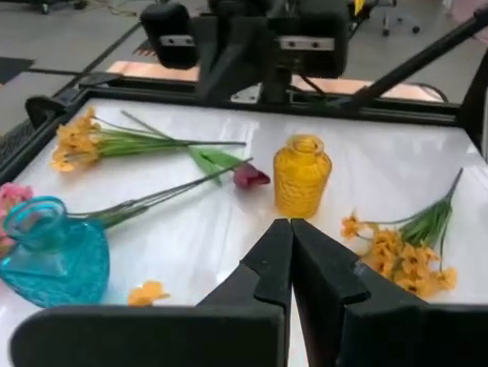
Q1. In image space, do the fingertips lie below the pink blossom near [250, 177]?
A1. yes

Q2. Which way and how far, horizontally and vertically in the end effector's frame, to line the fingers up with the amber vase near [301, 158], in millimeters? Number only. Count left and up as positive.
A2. (-42, -58)

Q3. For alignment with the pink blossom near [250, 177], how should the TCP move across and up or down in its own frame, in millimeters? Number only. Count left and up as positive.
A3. (+20, -100)

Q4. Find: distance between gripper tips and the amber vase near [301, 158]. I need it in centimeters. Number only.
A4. 30.5

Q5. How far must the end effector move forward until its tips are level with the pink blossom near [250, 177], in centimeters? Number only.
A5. 34.7

